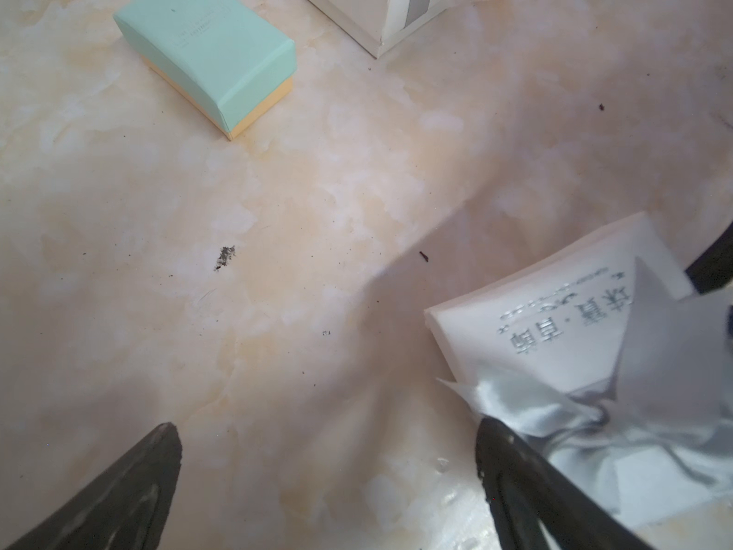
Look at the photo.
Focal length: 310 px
To bring the jaws onto the silver ribbon bow @ column 628, row 433 vertically in the wrist view, the gripper should travel 1.1 cm up.
The arm's lateral step to align the jaws with the mint box @ column 210, row 57 is 5.6 cm left.
In this image, the silver ribbon bow @ column 628, row 433 sits on the gripper's right.
